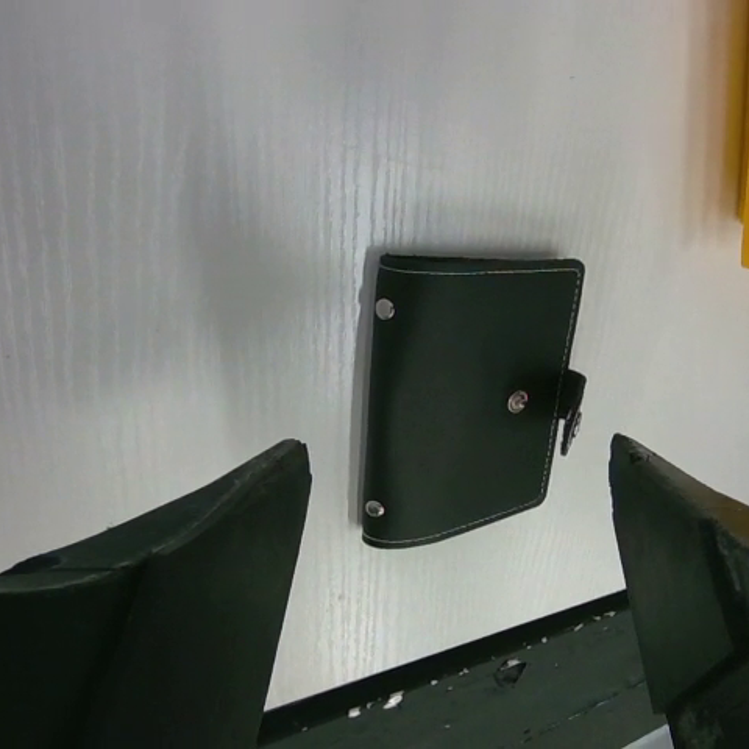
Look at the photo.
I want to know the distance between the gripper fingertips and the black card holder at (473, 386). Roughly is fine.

7 cm

